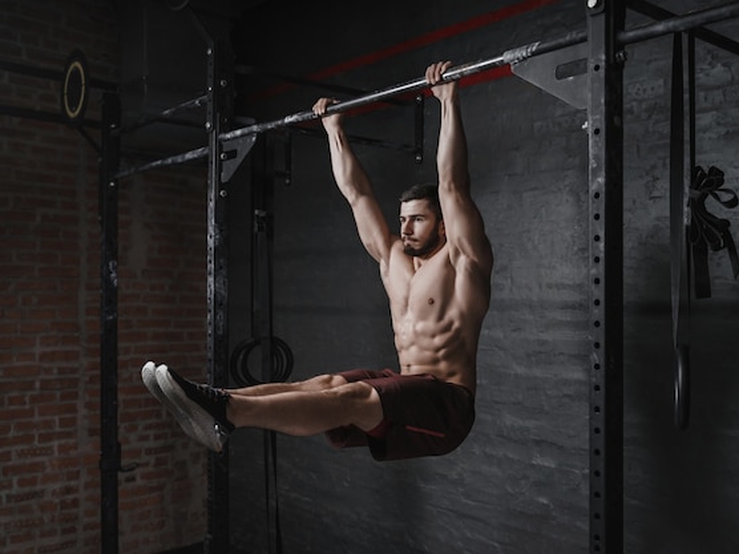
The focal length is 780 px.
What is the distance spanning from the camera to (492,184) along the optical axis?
3903 millimetres

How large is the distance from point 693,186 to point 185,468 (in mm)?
4358

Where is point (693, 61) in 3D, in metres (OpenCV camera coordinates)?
(0.94, -0.62, 2.25)

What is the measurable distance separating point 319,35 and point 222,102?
1743 millimetres

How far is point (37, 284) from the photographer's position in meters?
4.92

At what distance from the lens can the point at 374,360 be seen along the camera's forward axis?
14.8 feet

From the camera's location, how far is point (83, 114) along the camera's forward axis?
14.3 feet

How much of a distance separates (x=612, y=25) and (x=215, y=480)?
2406 mm

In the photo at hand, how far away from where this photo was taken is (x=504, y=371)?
3.80 m

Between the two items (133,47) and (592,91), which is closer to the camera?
(592,91)

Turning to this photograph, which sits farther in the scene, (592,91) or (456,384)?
(456,384)

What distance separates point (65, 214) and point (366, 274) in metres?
2.05

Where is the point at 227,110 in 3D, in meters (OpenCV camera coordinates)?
(-0.63, -0.74, 3.47)

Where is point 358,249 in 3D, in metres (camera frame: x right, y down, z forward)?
(-0.07, -0.17, 4.62)

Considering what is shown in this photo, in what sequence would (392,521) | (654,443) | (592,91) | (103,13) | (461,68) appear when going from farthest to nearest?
(103,13)
(392,521)
(654,443)
(461,68)
(592,91)

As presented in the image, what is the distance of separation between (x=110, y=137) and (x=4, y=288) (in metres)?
1.16

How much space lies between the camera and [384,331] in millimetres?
4445

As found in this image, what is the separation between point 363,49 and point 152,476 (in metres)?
3.22

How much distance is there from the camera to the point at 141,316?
17.7 feet

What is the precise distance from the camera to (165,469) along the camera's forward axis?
18.1 feet

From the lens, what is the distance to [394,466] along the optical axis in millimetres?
4378

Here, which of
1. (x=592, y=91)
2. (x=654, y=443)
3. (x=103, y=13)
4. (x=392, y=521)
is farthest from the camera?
(x=103, y=13)

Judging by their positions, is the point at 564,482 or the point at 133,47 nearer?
the point at 564,482
